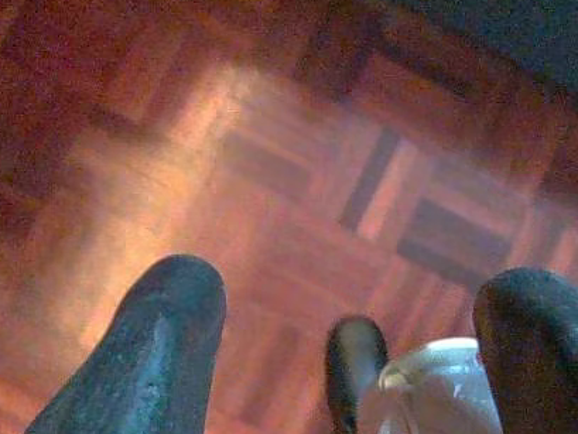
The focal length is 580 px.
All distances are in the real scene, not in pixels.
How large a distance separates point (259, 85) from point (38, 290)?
33.7 cm

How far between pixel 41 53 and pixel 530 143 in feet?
1.89

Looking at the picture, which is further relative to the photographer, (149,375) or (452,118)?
(452,118)

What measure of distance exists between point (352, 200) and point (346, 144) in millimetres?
65

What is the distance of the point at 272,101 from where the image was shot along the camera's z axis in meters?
0.67

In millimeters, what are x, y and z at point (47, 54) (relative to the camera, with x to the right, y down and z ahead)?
(-273, -183, 665)

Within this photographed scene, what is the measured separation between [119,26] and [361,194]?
337mm

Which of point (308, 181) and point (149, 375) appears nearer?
point (149, 375)

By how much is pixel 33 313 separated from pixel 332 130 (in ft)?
1.28

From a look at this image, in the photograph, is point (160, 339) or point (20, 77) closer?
point (160, 339)

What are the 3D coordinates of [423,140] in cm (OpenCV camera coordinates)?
(15.7, -8.9, 67.4)

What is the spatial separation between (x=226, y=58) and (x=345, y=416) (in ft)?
1.38

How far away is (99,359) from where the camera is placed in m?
0.07

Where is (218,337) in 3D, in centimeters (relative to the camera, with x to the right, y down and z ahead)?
(-1.2, 2.1, 9.7)

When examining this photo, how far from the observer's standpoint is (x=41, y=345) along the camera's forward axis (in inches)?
24.46

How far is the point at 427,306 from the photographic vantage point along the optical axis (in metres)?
0.65

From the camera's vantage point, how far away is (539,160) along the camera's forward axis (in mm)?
677

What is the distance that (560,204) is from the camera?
2.202 feet

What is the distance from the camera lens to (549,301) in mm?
83

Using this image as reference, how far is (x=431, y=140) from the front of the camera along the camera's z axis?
0.68 m

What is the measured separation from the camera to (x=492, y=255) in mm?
663
